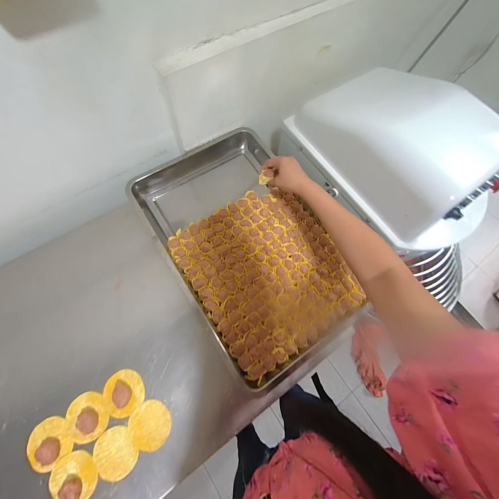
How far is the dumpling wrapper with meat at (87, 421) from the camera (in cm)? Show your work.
Edges: (79, 395), (96, 439)
Physical size ≈ 9.2 cm
Apparent size = √((96 - 79)² + (439 - 395)²) = 47 px
Focal length ≈ 230 px
Depth = focal length × physical size / apparent size = 230 × 9.2 / 47 = 45.0 cm
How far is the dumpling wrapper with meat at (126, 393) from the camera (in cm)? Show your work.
Edges: (124, 369), (123, 418)
Physical size ≈ 10.1 cm
Apparent size = √((124 - 123)² + (418 - 369)²) = 49 px
Depth = focal length × physical size / apparent size = 230 × 10.1 / 49 = 47.4 cm
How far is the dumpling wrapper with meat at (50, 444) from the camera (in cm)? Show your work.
Edges: (49, 417), (49, 472)
Physical size ≈ 10.6 cm
Apparent size = 472 - 417 = 55 px
Depth = focal length × physical size / apparent size = 230 × 10.6 / 55 = 44.3 cm
